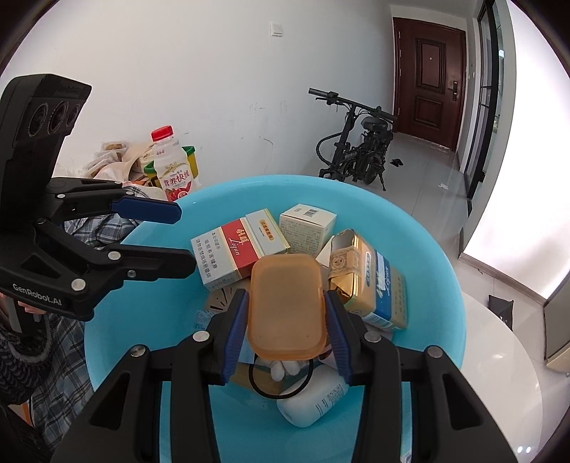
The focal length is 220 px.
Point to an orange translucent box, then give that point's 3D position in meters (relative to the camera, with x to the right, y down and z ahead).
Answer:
(286, 306), at (0.002, 0.035, 0.110)

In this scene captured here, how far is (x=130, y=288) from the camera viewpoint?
6.52 inches

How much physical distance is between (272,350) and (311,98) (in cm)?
156.0

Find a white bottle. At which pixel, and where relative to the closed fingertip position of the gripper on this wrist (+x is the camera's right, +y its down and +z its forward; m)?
(313,399), offset (0.023, 0.090, 0.009)

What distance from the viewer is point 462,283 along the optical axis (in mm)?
1001

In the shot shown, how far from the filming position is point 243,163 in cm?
107.5

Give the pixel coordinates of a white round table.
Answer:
(506, 356)

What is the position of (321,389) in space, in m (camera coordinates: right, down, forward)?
(0.031, 0.122, 0.145)

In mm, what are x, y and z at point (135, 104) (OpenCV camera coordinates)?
(-511, -465, 523)

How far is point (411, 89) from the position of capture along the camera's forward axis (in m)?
2.478

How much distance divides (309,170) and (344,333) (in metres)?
1.636

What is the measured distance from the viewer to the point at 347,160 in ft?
4.127

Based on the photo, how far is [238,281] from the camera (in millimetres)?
219

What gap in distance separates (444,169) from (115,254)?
10.125ft

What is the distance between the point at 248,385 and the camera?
155mm

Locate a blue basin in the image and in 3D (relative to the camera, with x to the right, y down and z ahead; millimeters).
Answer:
[427, 271], at (119, 27, 151)

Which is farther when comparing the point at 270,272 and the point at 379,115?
the point at 379,115

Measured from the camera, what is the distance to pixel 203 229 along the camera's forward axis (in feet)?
0.829

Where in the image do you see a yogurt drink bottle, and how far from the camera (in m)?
(172, 164), 0.330 m

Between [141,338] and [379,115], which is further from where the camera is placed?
[379,115]

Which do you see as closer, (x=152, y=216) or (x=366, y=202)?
(x=152, y=216)

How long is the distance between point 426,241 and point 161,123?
2.850 ft
